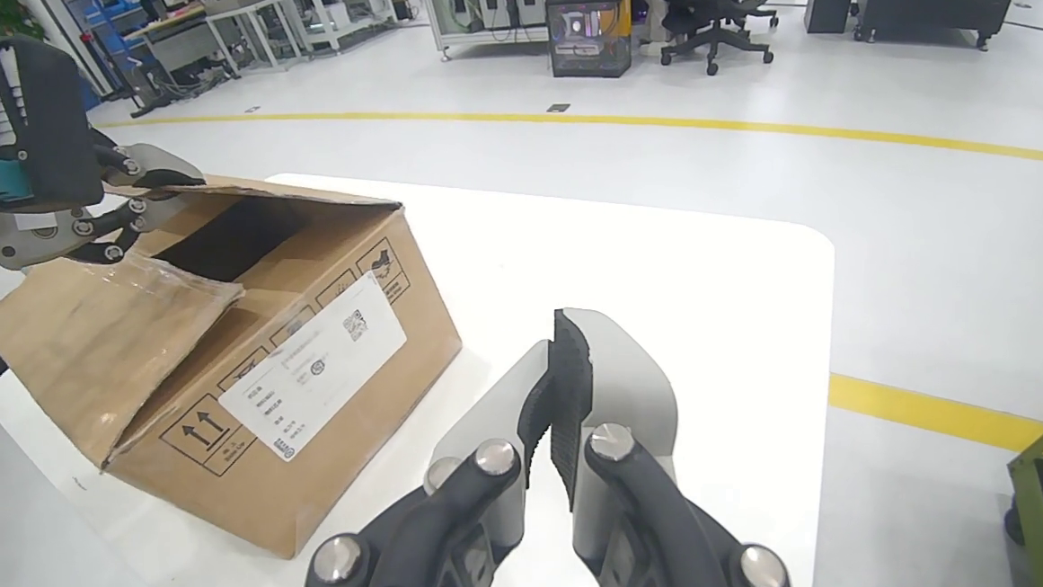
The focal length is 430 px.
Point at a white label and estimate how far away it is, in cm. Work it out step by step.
Location: (293, 390)
Edges: (251, 431), (393, 311)
Size in pixels = √((393 - 251)² + (431 - 311)²) = 186 px
Physical size ≈ 12.9 cm
Distance = focal length · physical size / size in pixels = 430 · 12.9 / 186 = 29.8 cm
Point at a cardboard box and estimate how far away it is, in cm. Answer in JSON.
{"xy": [234, 370], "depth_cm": 25.6}
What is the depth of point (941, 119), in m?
1.803
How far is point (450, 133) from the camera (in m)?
2.379
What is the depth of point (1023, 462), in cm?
70.9
